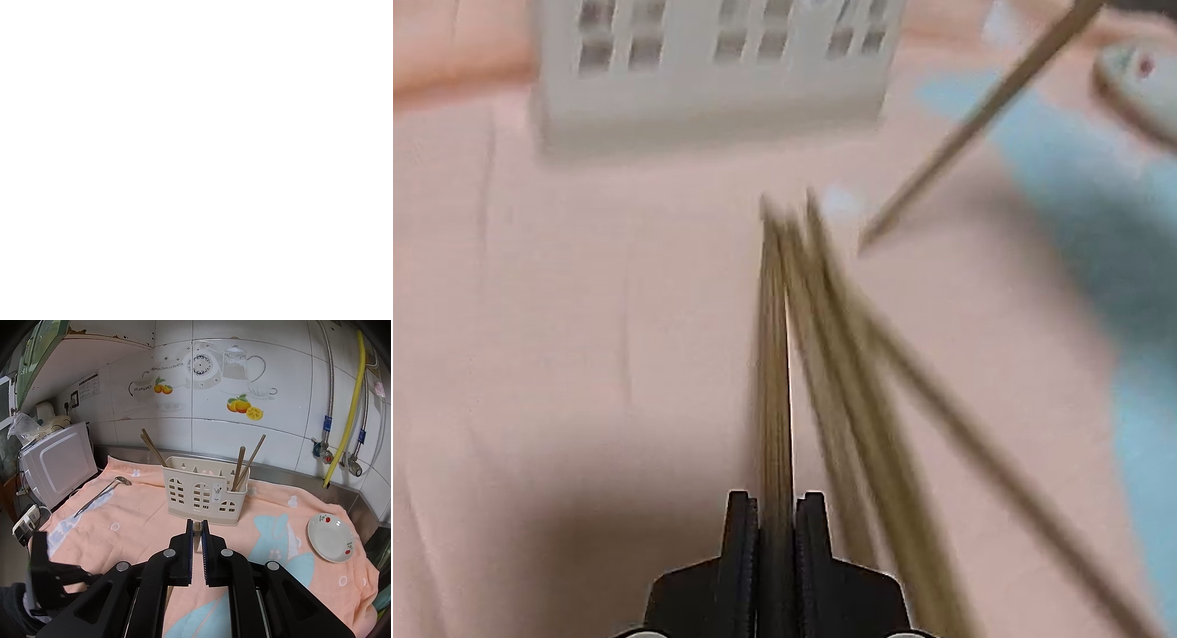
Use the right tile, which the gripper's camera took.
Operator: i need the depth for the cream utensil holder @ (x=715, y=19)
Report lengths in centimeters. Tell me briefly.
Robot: From where the picture was taken, the cream utensil holder @ (x=715, y=19) is about 28.6cm away.
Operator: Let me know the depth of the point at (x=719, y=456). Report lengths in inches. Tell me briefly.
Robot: The distance from the camera to the point at (x=719, y=456) is 7.6in.
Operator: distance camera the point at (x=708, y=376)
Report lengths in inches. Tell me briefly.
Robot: The point at (x=708, y=376) is at a depth of 8.5in.
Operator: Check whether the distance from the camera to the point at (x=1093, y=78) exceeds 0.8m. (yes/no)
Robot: No.
